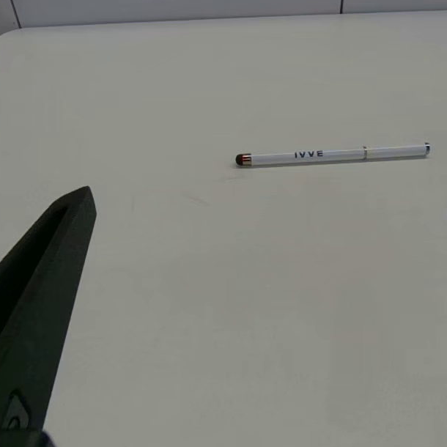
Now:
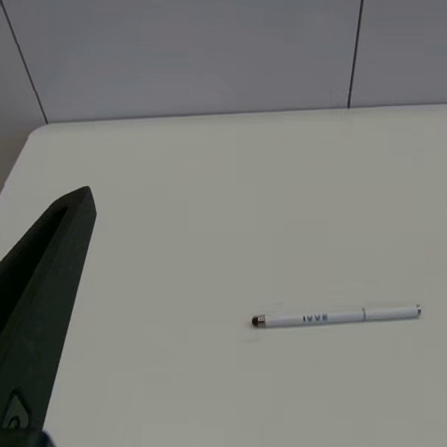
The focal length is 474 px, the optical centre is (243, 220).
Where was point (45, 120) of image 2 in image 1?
[18, 24]
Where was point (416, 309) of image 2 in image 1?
[426, 148]
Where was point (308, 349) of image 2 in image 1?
[303, 185]
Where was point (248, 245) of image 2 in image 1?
[234, 109]
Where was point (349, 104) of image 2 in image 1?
[341, 10]
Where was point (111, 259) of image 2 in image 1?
[79, 123]
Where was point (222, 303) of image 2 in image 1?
[204, 151]
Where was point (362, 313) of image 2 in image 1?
[364, 153]
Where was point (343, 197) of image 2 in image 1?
[338, 74]
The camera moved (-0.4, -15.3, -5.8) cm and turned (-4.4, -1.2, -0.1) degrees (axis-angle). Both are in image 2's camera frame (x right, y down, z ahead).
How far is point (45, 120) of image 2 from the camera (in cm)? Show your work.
Match in image 1: (18, 24)
Lens distortion: small
Without the rotation = (18, 24) rotated by (4.4, 1.2, 0.1) degrees = (23, -18)
Shift in y = -18 - 120 = -138 px
Pixels from centre = -18 - 220 = -238 px
Depth = (focal length * move down - pixels from centre * move ahead) / shift = (474 * (-15.3) - (-238) * (-5.8)) / (-138) = (-7252.2 - 1380.4) / (-138) = -8632.6 / (-138) = 62.6 cm
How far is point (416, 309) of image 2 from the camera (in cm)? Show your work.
Match in image 1: (426, 148)
Lens distortion: small
Without the rotation = (426, 148) rotated by (4.4, 1.2, 0.1) degrees = (440, 110)
Shift in y = 110 - 309 = -199 px
Pixels from centre = 110 - 220 = -110 px
Depth = (focal length * move down - pixels from centre * move ahead) / shift = (474 * (-15.3) - (-110) * (-5.8)) / (-199) = (-7252.2 - 638) / (-199) = -7890.2 / (-199) = 39.6 cm
